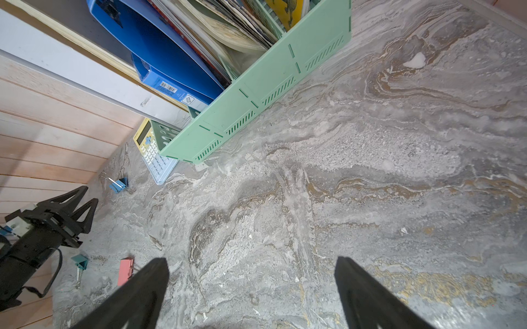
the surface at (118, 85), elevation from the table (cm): 15.9
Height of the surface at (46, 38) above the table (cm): 23.2
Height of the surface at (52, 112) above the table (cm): 14.0
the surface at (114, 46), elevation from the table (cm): 18.9
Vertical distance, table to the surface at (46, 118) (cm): 14.4
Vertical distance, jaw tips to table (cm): 18.6
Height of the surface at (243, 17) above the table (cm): 11.5
